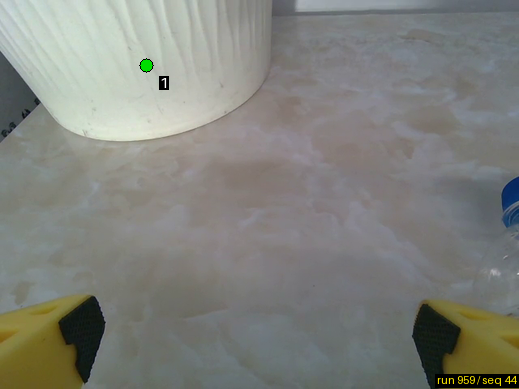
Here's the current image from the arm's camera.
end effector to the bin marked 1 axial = 15 centimeters
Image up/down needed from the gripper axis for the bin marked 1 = up
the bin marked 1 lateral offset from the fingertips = left: 7 centimeters
